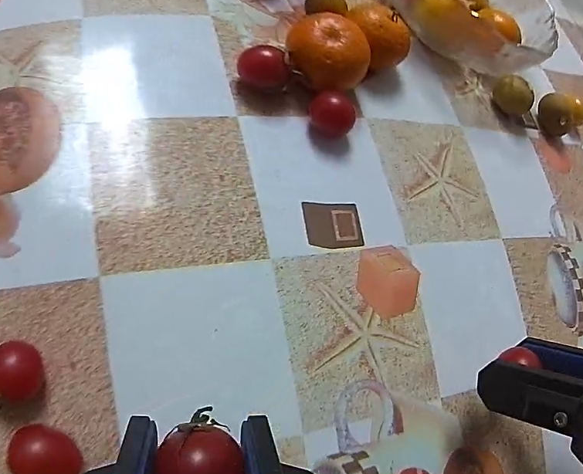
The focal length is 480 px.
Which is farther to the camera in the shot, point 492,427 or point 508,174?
point 508,174

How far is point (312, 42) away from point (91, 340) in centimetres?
15.0

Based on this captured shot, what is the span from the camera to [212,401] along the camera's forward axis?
5.99 inches

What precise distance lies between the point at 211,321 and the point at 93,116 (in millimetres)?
96

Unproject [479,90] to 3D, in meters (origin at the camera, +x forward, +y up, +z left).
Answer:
(0.270, 0.092, -0.118)

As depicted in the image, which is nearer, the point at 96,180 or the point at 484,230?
the point at 96,180

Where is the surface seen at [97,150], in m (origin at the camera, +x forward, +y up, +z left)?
(0.173, 0.036, 0.074)

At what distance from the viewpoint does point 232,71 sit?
0.209 m

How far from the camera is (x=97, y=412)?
0.138 metres

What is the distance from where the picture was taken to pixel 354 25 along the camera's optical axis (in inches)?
8.03

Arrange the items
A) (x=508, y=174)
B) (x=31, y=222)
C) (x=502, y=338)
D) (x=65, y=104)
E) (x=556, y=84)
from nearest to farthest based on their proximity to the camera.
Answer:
1. (x=31, y=222)
2. (x=65, y=104)
3. (x=502, y=338)
4. (x=508, y=174)
5. (x=556, y=84)

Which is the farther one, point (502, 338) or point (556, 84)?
point (556, 84)

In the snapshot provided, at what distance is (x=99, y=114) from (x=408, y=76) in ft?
0.535

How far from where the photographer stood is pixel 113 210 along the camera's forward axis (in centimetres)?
16.6

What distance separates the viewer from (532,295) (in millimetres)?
221

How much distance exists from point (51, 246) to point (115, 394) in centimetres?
5.8

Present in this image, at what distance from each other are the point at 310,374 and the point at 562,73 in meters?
0.318

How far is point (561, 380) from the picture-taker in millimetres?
132

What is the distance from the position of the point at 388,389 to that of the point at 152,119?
0.143m

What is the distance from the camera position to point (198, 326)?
0.525 feet

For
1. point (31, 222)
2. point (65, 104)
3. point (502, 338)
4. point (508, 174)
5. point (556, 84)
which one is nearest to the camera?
point (31, 222)

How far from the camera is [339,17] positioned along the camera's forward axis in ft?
0.664

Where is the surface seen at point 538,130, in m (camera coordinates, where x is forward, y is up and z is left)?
(0.279, 0.073, -0.164)
